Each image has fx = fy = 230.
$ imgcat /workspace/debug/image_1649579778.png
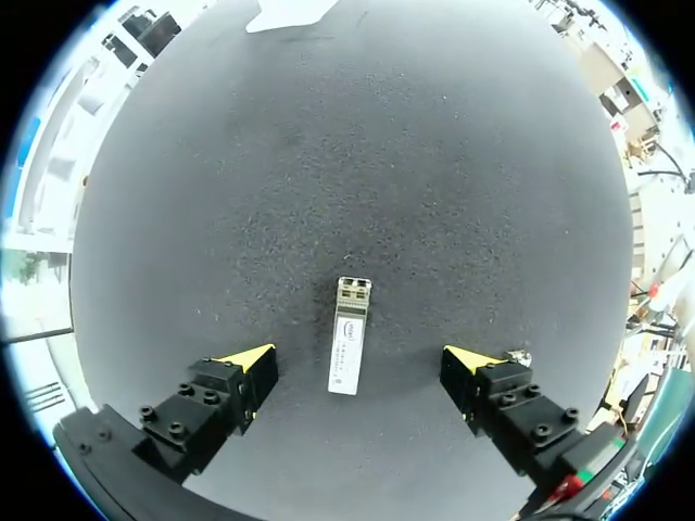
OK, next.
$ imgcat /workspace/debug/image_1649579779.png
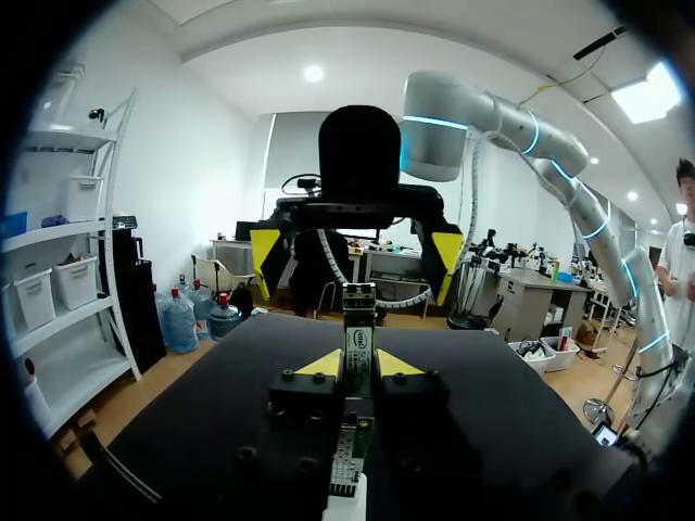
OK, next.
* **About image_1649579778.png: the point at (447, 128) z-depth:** 4.2 in.
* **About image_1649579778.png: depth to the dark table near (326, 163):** 4.2 in.
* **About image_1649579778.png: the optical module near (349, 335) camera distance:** 3.7 in.
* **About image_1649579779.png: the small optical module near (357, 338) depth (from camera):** 4.2 in.
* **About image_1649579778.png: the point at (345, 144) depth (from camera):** 4.2 in.
